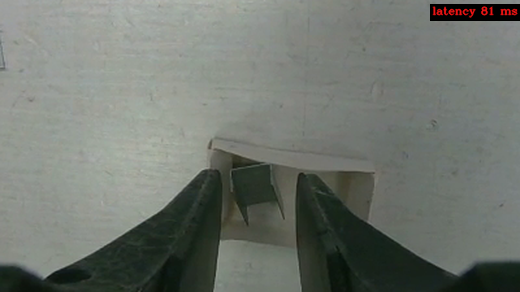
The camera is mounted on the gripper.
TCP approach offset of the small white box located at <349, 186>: 10 mm
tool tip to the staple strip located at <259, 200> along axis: 5 mm
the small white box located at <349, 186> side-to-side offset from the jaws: 30 mm to the right
